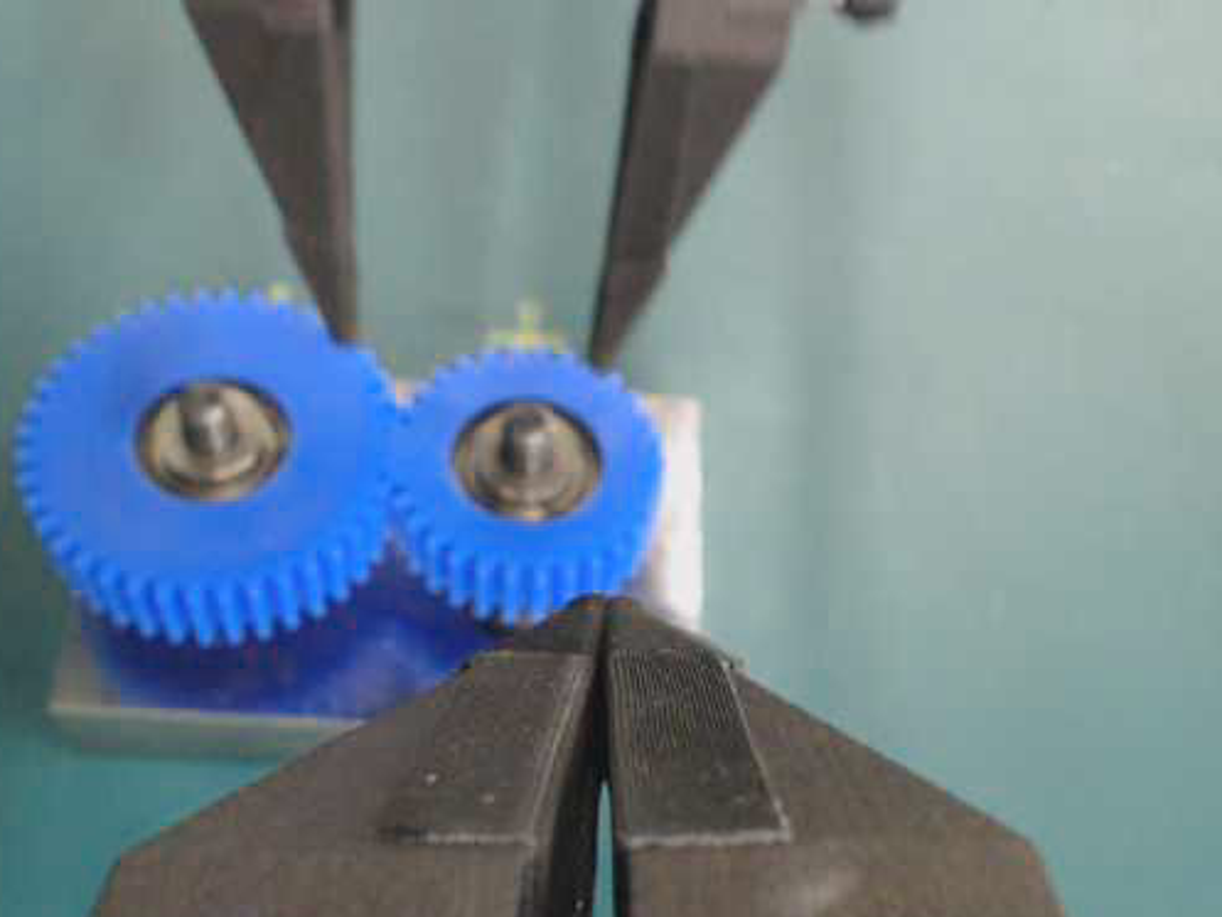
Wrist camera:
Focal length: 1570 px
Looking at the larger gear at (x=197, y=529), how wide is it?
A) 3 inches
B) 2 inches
A)
